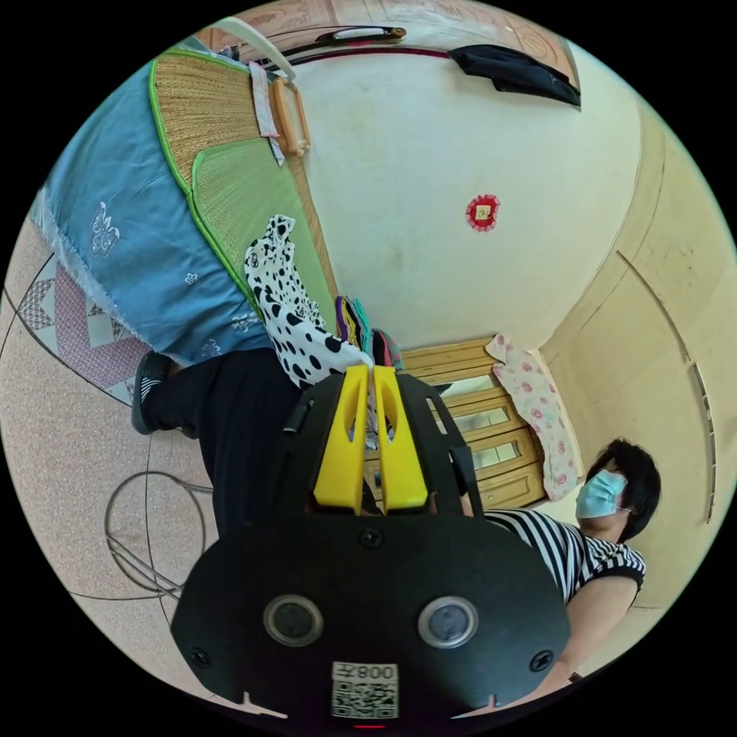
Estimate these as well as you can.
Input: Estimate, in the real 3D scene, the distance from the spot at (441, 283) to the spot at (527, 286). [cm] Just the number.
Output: 86.2
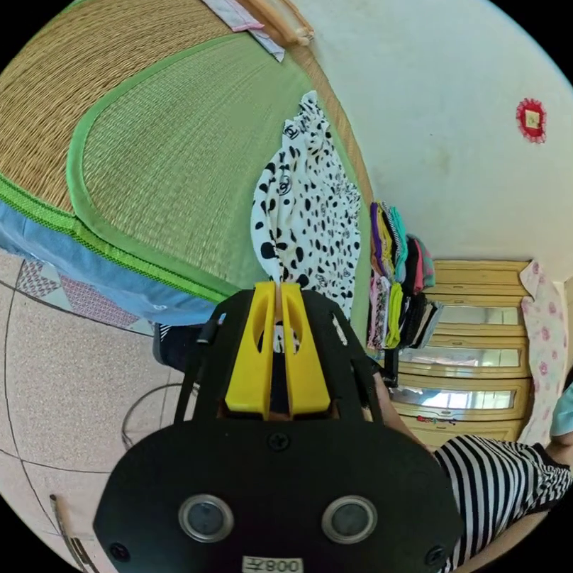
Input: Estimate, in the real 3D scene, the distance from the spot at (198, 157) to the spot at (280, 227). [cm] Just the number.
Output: 19.0
